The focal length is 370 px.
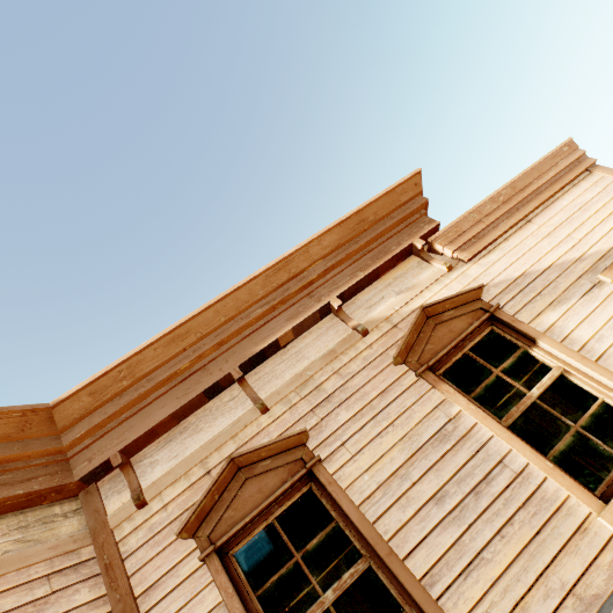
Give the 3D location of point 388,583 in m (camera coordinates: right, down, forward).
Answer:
(0.62, 2.11, 2.72)

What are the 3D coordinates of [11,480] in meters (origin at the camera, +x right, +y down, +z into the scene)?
(-2.60, 1.53, 3.12)

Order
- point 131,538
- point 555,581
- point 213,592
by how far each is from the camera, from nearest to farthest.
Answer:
point 555,581
point 213,592
point 131,538

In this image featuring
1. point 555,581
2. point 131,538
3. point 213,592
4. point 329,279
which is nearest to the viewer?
point 555,581

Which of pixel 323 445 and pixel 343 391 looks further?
pixel 343 391

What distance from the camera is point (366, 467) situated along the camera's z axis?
3226 millimetres

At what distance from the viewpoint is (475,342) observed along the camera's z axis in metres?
3.99

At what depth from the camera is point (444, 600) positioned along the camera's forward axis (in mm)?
2523

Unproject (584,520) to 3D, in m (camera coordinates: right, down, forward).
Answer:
(2.06, 1.59, 2.71)

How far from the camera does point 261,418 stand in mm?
3722

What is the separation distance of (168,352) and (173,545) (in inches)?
71.6

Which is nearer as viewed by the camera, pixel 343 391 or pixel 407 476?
pixel 407 476

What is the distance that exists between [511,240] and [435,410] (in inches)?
105

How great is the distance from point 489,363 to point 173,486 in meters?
3.43

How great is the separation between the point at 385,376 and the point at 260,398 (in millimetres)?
1319

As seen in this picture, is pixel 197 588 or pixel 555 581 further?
pixel 197 588

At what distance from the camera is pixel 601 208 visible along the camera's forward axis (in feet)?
16.2

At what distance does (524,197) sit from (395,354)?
3.14 metres

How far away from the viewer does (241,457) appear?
3.36m

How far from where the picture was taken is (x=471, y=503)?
2.91m

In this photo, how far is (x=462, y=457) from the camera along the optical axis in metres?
3.15

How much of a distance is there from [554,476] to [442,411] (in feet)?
3.12

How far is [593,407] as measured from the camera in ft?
11.1
